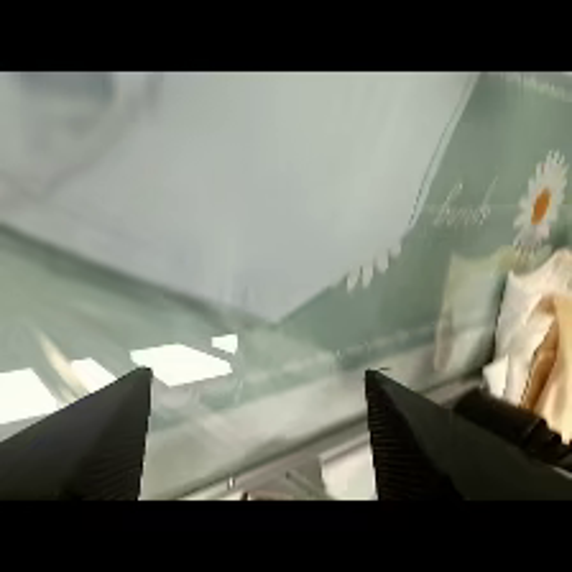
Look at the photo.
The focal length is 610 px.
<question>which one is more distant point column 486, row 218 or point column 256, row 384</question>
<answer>point column 486, row 218</answer>
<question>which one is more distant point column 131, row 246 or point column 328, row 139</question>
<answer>point column 328, row 139</answer>
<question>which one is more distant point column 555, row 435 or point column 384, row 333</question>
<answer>point column 555, row 435</answer>
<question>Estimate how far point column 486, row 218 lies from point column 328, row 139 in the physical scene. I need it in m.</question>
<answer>0.249</answer>
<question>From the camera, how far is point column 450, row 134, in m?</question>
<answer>0.462</answer>
